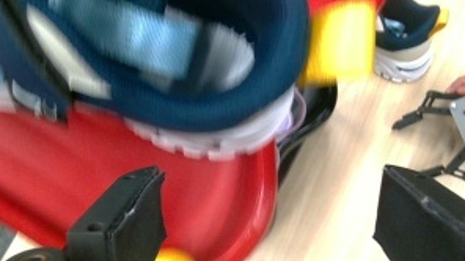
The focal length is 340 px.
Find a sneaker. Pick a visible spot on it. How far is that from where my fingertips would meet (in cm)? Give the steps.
Where the fingertips would meet: pixel (266, 189), depth ≈ 11.4 cm
Sneaker: pixel (409, 21), depth ≈ 45.1 cm
Ahead = object depth - fingertip depth = 45.1 - 11.4 = 33.7 cm
Right of the fingertips ≈ 21.9 cm
Down from the fingertips ≈ -20.2 cm
Straight-line distance = √(ahead² + right² + down²) = √(33.7² + 21.9² + (-20.2)²) = 45.0 cm
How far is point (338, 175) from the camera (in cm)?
50.4
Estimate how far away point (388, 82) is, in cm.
51.6
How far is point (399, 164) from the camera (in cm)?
49.8
